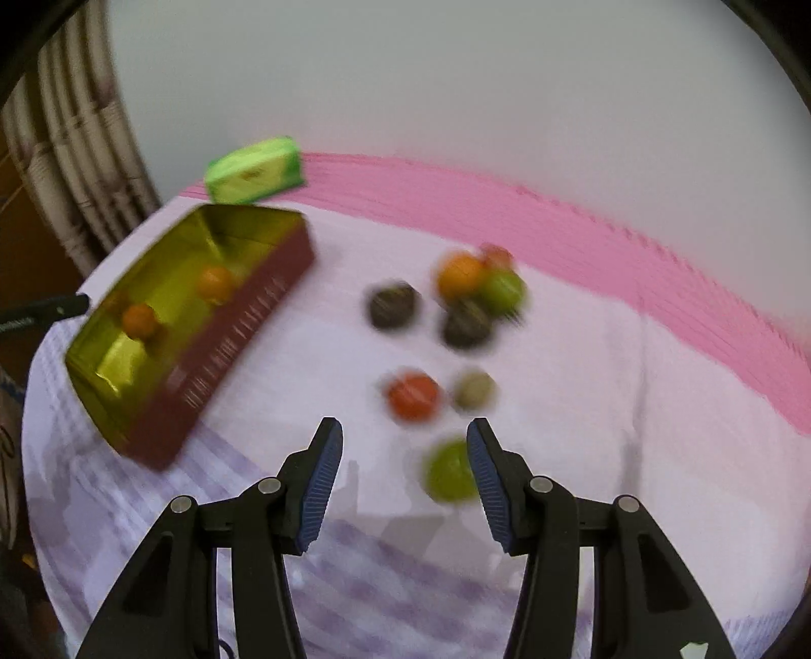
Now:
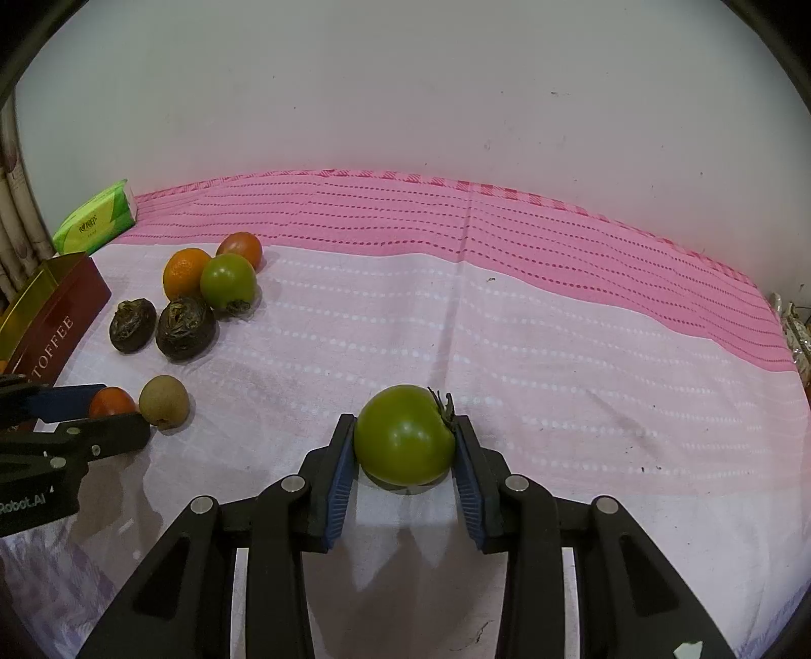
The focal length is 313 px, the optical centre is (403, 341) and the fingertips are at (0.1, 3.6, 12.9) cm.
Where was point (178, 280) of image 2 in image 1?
[462, 283]
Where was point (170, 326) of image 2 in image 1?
[474, 326]
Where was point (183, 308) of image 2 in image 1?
[480, 313]
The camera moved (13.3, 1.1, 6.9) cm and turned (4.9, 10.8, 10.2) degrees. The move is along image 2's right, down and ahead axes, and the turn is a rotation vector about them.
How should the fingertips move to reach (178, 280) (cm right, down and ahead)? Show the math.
In image 1: (462, 283)
Lens distortion: too large to triangulate
Depth ≈ 15.2 cm
Right of the camera ≈ -13.8 cm
Down from the camera ≈ -3.7 cm
From the fingertips = (right, down, depth) − fingertips = (-13.8, -3.7, 15.2) − (0.1, 3.6, 12.9) = (-13.9, -7.3, 2.3) cm
Between the fingers? no
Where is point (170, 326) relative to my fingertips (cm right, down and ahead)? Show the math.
In image 1: (474, 326)
Lens distortion: too large to triangulate
Depth ≈ 13.5 cm
Right of the camera ≈ -12.7 cm
Down from the camera ≈ -0.9 cm
From the fingertips = (right, down, depth) − fingertips = (-12.7, -0.9, 13.5) − (0.1, 3.6, 12.9) = (-12.8, -4.5, 0.6) cm
Between the fingers? no
